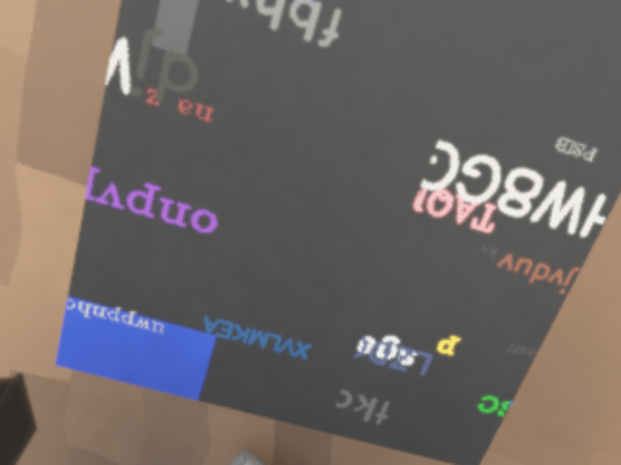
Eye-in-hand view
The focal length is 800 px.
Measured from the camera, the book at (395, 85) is 18.3 cm away.
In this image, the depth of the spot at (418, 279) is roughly 20.6 cm.
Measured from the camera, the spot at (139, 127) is 19.3 cm away.
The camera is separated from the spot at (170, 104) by 19.0 cm.
